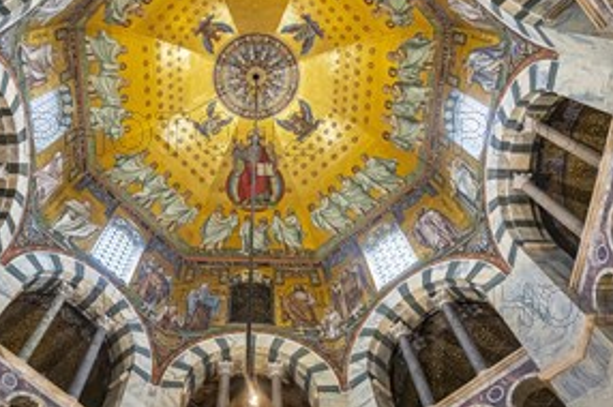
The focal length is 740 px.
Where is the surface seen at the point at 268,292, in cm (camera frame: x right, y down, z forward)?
(-73, 167, 1398)

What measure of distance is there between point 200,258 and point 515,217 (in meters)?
5.98

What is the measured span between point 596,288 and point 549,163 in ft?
8.77

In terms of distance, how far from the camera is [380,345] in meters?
12.2

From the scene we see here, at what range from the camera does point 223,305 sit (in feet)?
44.8

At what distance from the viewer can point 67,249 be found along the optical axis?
463 inches

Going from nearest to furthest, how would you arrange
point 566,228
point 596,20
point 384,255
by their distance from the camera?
point 596,20
point 566,228
point 384,255

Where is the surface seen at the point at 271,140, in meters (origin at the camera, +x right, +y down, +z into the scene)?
(-0.74, -1.27, 14.92)

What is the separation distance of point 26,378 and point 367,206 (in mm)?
6954

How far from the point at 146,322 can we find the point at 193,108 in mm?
4505

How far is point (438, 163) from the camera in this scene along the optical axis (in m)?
13.3

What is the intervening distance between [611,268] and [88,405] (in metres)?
7.82

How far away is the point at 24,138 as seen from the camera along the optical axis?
36.4 feet

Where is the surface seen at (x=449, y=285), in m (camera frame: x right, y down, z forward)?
(2.18, 1.28, 11.86)

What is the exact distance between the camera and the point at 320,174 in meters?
14.7

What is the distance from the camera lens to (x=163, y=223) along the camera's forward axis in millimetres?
14122

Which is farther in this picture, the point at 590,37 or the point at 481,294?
the point at 481,294

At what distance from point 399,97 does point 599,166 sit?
4.89 m

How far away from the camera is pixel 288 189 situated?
1481 cm

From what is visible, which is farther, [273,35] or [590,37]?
[273,35]

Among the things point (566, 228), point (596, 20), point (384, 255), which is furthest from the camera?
point (384, 255)

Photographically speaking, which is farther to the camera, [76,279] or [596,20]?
[76,279]

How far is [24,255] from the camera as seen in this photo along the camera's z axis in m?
10.9
